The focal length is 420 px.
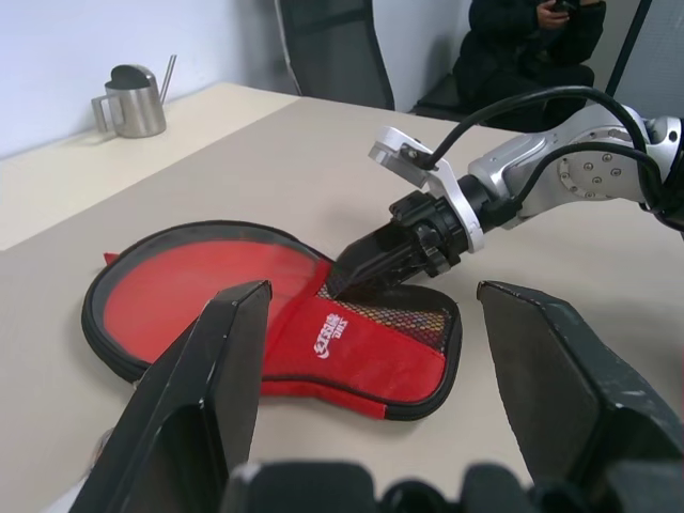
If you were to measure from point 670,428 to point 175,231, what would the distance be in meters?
0.381

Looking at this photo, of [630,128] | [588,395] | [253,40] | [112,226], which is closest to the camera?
[588,395]

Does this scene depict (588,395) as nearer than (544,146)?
Yes

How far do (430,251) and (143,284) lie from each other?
0.726 feet

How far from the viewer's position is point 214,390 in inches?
2.45

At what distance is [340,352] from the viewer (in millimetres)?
284

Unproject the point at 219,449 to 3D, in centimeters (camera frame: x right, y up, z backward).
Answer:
(-1.9, -2.9, -6.4)

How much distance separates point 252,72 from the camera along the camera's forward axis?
2.941 ft

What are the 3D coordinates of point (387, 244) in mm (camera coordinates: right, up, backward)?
(34, 14, -310)

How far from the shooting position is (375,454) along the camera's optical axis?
0.802ft

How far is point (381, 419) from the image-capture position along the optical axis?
0.843ft

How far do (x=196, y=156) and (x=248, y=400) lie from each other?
22.26 inches

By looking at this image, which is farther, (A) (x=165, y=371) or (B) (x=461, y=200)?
(B) (x=461, y=200)

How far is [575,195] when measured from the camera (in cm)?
29.7

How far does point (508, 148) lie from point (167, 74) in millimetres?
656

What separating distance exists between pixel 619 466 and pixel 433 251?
24.8 centimetres

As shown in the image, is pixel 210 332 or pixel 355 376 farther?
pixel 355 376

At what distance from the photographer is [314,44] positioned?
935 millimetres

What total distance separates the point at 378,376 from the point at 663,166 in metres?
0.225

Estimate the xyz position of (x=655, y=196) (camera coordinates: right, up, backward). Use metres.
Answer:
(0.205, 0.044, -0.270)

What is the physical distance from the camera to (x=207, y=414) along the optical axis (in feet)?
0.200

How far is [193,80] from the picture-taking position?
0.803 meters

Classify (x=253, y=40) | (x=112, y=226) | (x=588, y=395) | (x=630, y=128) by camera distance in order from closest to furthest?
(x=588, y=395) < (x=630, y=128) < (x=112, y=226) < (x=253, y=40)
